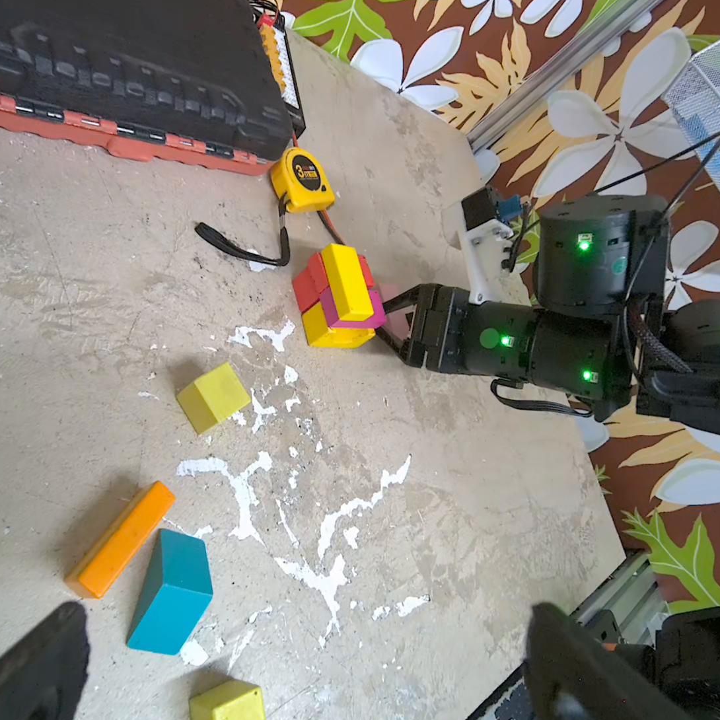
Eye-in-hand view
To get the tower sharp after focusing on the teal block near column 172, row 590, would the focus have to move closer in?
no
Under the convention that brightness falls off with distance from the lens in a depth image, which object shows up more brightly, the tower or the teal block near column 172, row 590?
the teal block
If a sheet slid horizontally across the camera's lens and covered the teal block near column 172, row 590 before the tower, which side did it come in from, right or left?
left
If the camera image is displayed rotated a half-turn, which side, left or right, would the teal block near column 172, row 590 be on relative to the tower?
right
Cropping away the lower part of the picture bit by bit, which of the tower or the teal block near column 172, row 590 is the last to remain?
the tower
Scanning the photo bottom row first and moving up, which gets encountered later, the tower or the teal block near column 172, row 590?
the tower
